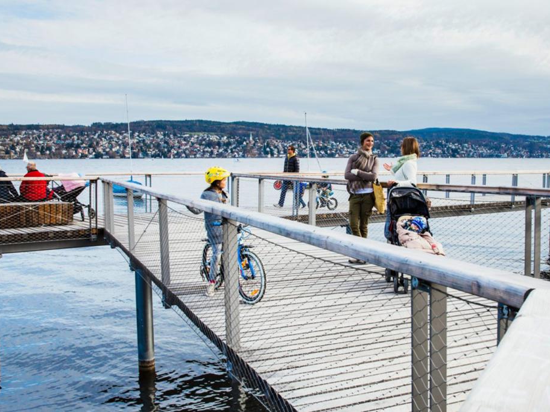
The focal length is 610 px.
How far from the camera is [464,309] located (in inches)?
187

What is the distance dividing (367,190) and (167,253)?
118 inches

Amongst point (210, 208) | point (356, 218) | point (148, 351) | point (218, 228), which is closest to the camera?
point (210, 208)

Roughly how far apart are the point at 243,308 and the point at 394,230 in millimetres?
1711

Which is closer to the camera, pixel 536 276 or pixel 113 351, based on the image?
pixel 536 276

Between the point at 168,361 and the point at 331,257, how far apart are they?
17.3 feet

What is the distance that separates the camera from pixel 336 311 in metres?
5.46

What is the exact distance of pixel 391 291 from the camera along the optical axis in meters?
6.55

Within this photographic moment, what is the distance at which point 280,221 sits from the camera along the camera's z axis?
3.20 m

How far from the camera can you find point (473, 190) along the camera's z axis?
7355 mm

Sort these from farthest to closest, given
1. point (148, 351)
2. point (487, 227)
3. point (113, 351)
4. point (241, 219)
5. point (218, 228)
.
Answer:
point (487, 227) > point (113, 351) > point (148, 351) > point (218, 228) > point (241, 219)

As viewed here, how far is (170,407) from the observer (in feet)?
32.7

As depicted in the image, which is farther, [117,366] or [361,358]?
[117,366]

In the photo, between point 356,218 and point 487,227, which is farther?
point 487,227

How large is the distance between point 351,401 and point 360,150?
16.2 ft

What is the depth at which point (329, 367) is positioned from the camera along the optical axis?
159 inches

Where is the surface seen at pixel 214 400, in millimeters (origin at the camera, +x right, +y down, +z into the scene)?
(-1013, 3262, 10153)

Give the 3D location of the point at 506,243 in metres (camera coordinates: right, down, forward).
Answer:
(10.58, 1.72, 27.85)

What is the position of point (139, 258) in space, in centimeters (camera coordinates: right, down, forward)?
(-179, 70, 800)

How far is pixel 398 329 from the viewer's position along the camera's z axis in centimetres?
491

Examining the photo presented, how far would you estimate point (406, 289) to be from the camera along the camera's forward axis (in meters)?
6.15

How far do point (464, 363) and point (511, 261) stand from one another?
20.0 meters

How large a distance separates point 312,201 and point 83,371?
5682mm
